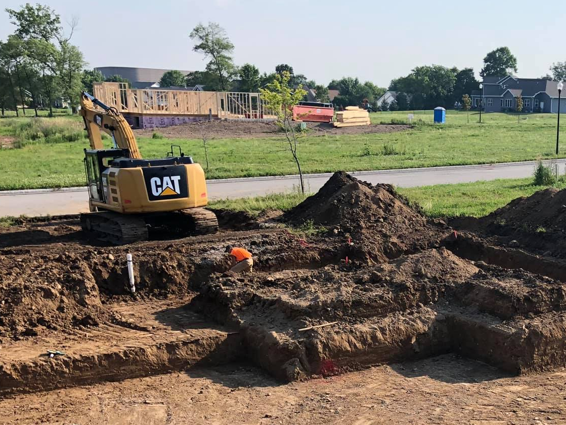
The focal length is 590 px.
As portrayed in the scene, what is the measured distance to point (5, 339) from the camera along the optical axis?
8.03 metres

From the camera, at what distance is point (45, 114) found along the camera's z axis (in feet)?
221

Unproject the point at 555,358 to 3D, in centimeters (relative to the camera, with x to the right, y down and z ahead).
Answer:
(361, 194, 776)

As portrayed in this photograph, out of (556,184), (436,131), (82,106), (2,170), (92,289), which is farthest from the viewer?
(436,131)

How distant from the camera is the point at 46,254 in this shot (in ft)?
40.9

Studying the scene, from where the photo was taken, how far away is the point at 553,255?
11728 mm

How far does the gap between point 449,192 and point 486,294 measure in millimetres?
10705

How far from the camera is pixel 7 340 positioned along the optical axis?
7995 millimetres

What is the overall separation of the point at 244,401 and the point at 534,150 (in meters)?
29.3

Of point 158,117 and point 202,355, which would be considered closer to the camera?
point 202,355

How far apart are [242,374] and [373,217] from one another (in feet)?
23.7

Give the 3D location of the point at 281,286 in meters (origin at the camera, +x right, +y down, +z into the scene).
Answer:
(-0.02, 1.19, 9.46)

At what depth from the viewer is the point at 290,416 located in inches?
256

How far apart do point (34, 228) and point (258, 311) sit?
9.42 meters

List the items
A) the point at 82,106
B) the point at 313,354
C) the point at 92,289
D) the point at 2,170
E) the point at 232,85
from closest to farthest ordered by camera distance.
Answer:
the point at 313,354
the point at 92,289
the point at 82,106
the point at 2,170
the point at 232,85

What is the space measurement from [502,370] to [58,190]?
1785 centimetres

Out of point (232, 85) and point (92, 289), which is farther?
point (232, 85)

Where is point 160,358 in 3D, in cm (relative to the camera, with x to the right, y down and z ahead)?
(-160, 191, 781)

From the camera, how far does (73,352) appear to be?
760 cm

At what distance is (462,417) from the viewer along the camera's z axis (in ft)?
20.8

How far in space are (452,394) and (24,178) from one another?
20550 mm

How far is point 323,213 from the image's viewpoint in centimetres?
1471

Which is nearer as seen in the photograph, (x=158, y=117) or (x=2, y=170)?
(x=2, y=170)
